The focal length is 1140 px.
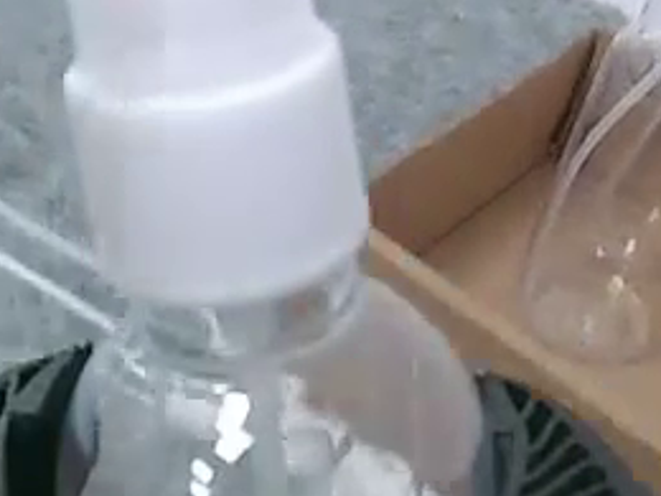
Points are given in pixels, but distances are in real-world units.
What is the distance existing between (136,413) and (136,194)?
0.083ft

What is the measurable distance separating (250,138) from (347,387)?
0.090 feet

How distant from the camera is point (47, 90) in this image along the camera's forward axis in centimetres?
36.0

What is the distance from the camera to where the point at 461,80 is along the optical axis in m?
0.418

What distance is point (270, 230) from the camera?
0.093 m

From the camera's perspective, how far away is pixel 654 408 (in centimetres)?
31.3

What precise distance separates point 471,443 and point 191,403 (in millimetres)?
28

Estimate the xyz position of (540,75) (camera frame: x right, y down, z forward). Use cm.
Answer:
(6.2, -5.1, 33.9)

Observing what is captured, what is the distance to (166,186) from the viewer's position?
0.295 feet

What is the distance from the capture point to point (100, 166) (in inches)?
3.63

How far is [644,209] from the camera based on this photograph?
1.050 ft

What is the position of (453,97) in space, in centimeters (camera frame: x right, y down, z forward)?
(4.4, -5.4, 40.8)

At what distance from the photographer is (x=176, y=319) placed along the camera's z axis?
10.0cm

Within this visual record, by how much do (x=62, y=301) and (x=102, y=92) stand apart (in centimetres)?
21.3

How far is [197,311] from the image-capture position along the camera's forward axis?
0.325 ft

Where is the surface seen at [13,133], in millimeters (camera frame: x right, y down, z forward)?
(-96, -34, 341)
